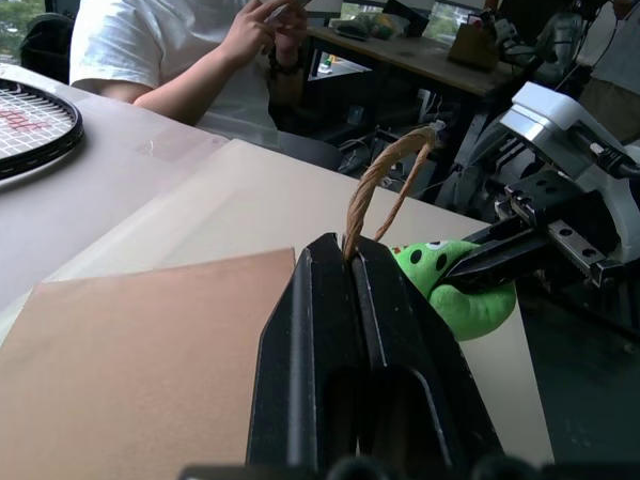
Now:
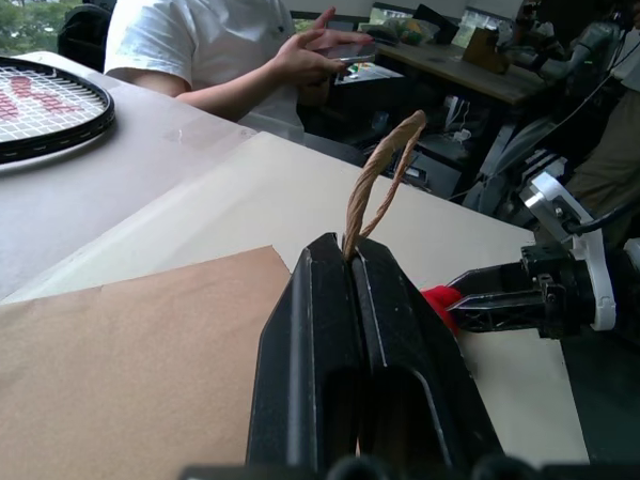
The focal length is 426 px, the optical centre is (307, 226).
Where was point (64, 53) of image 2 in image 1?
[28, 65]
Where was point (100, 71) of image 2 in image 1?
[66, 82]
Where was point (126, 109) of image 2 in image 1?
[95, 123]
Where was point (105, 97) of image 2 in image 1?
[72, 112]
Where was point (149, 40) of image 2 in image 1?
[113, 49]
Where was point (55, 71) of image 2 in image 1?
[19, 86]
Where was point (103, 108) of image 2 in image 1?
[71, 123]
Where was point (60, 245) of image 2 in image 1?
[33, 270]
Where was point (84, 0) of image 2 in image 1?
[47, 3]
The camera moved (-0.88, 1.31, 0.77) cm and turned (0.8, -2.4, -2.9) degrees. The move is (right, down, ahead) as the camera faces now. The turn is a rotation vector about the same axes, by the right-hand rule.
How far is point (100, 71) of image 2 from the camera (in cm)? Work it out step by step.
In image 1: (66, 82)
Lens distortion: small
Without the rotation = (66, 82) rotated by (-0.8, 2.4, 2.9) degrees = (97, 80)
Shift in y = 80 - 71 = 9 px, too small to triangulate
Estimated depth ~ 76.2 cm
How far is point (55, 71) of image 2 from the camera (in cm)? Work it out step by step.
In image 1: (19, 86)
Lens distortion: small
Without the rotation = (19, 86) rotated by (-0.8, 2.4, 2.9) degrees = (53, 83)
Shift in y = 83 - 71 = 12 px
Pixels from centre = 83 - 226 = -143 px
Depth = (focal length * move down - pixels from centre * move ahead) / shift = (426 * 1.31 - (-143) * 0.77) / 12 = (558.06 - (-110.11)) / 12 = 668.17 / 12 = 55.7 cm
